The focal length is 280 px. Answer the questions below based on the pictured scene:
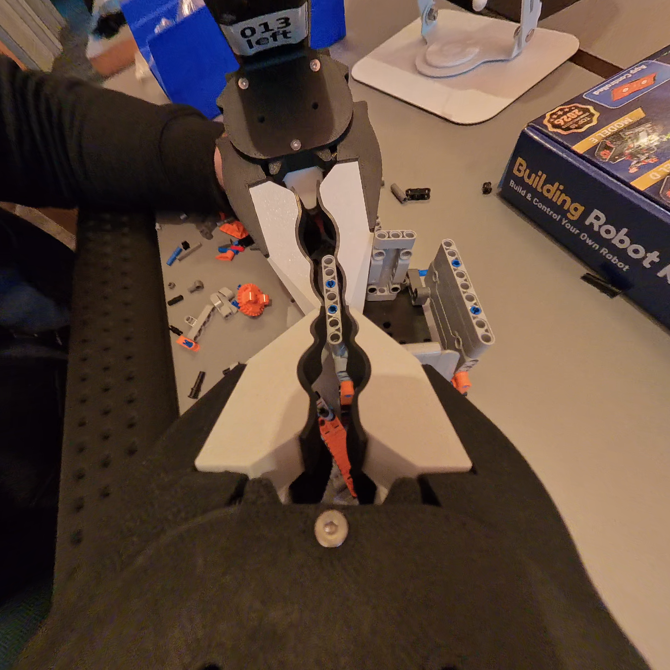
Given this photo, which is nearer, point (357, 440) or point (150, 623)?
point (150, 623)

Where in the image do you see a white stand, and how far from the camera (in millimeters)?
[467,61], 328 millimeters

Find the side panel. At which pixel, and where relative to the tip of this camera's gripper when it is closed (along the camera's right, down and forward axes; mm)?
[458,293], offset (64, -7, -5)

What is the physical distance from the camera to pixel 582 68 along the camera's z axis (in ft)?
0.96

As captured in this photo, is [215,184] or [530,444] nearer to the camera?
[530,444]

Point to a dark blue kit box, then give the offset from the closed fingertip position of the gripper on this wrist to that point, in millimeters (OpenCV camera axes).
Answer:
(598, 203), offset (167, -69, 27)

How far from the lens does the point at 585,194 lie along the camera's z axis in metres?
0.18

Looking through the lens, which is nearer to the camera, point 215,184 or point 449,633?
point 449,633

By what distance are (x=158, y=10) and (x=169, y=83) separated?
211 millimetres

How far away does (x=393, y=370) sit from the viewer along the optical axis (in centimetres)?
9.1

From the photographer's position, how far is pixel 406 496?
5.8 centimetres

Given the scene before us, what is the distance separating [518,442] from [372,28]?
0.59 meters

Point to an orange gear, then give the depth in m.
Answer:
(252,295), 0.243 m

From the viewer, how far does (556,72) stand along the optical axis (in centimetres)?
30.0

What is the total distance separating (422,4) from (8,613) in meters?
0.83

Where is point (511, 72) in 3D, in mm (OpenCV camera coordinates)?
(195, -290, 311)

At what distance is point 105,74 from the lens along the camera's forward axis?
23.77 inches

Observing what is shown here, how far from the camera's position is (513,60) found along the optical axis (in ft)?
1.04

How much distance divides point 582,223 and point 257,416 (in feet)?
0.81

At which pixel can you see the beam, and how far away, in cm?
(330, 297), 14.8 cm

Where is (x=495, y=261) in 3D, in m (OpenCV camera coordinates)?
(0.131, -0.060, 0.230)

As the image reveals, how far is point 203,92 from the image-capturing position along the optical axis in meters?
0.40
